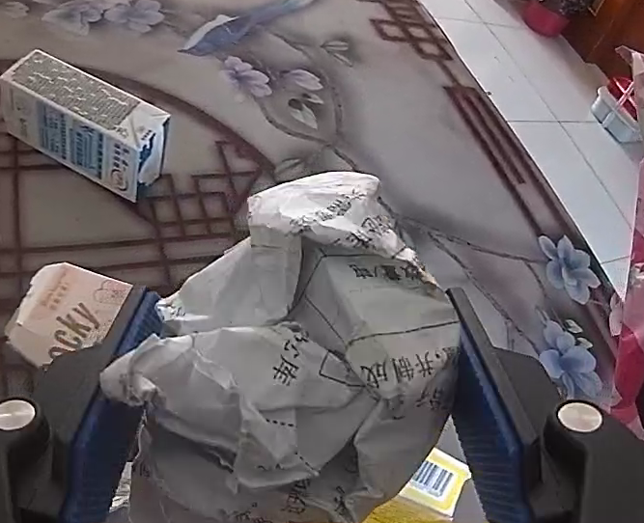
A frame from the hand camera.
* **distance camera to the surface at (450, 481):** 276 millimeters
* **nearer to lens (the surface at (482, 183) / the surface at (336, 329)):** the surface at (336, 329)
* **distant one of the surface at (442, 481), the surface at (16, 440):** the surface at (442, 481)
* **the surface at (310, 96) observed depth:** 478 millimeters
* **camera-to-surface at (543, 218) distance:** 480 millimeters
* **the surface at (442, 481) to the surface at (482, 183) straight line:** 278 millimeters
